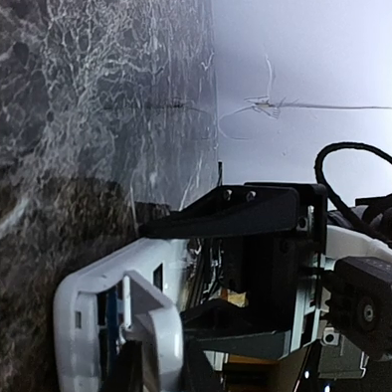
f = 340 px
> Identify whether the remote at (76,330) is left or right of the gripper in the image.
Left.
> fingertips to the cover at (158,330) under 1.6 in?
Yep.
